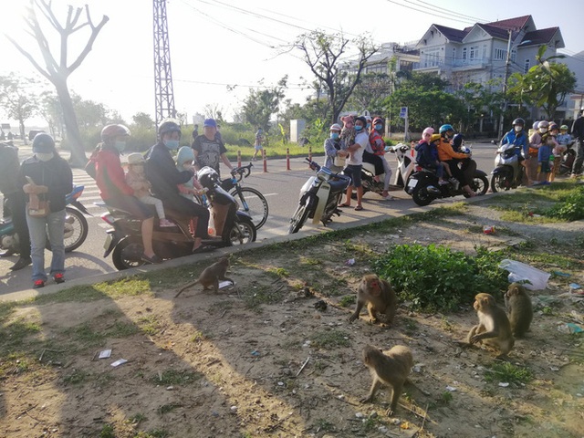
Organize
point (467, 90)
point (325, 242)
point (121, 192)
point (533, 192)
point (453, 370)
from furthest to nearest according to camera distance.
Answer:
point (467, 90), point (533, 192), point (325, 242), point (121, 192), point (453, 370)

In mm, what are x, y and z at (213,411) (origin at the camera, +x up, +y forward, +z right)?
(-1128, 2494, -464)

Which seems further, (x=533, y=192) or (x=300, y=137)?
(x=300, y=137)

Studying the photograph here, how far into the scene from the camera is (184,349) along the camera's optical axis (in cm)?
317

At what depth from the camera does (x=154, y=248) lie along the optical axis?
5.13 metres

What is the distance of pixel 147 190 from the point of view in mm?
5047

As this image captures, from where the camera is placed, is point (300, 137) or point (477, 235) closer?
point (477, 235)

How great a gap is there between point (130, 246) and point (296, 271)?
1987 millimetres

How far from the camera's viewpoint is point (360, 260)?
5.14 meters

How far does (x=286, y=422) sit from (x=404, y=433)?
65 centimetres

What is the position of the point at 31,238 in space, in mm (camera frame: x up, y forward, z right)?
(-226, 4887, -2998)

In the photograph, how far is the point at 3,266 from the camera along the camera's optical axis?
5781 millimetres

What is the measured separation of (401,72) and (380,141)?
118 ft

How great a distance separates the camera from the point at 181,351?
3.14 meters

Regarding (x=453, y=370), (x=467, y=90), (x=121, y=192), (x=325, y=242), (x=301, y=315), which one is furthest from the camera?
(x=467, y=90)

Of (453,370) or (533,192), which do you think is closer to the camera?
(453,370)

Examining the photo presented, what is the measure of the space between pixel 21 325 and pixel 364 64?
3446 centimetres

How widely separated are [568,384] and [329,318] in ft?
5.64

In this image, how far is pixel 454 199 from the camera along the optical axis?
30.0 feet

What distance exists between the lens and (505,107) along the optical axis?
4084 cm

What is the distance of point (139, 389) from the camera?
271 centimetres

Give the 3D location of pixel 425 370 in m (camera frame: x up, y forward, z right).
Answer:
(-1.03, 2.89, 0.91)

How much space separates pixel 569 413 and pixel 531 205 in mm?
6601
